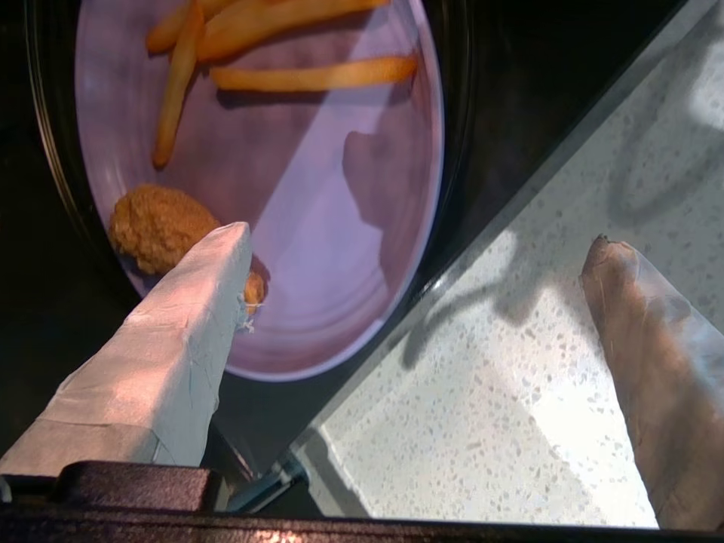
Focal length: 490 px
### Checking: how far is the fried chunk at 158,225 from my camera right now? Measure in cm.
21.0 centimetres

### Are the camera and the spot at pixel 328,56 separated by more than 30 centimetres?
no

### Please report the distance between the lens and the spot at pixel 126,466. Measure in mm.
61 millimetres

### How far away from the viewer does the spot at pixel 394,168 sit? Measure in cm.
17.1 centimetres

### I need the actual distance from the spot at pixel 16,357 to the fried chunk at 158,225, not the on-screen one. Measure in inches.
5.2 inches

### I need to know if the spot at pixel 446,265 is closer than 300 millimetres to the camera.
yes

